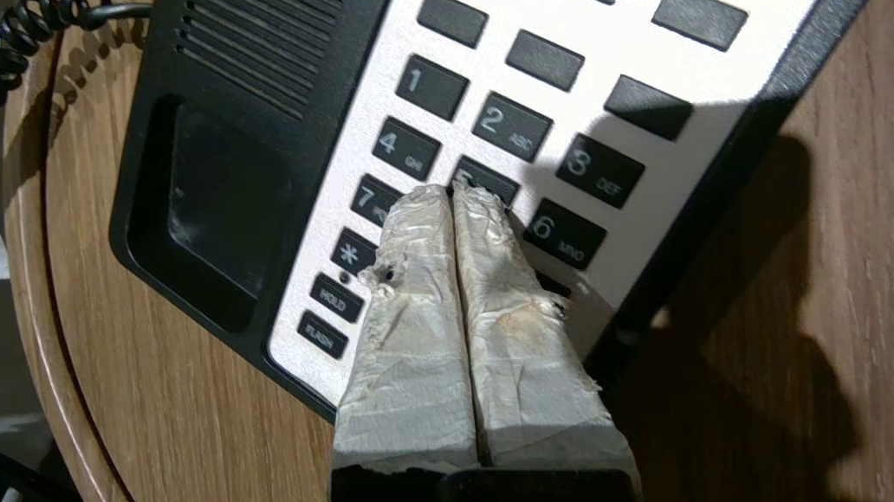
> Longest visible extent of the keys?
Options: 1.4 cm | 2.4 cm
1.4 cm
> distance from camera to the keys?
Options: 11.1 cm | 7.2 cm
11.1 cm
